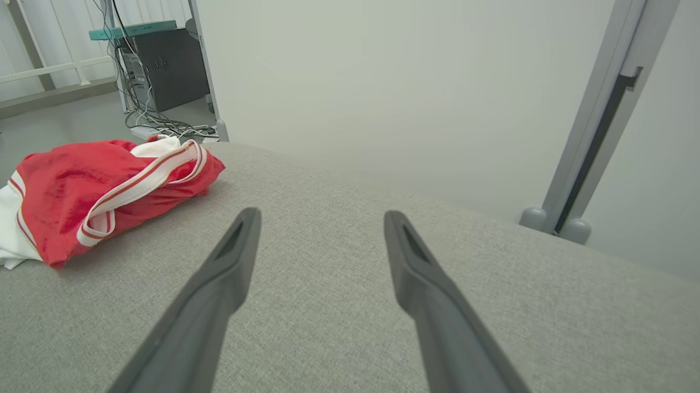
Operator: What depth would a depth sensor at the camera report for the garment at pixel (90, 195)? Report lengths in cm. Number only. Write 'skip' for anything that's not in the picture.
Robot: 27.6
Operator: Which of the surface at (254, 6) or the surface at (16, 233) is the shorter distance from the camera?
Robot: surface at (16, 233)
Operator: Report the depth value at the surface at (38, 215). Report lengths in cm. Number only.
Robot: 27.6
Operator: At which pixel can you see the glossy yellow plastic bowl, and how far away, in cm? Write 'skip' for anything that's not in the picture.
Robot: skip
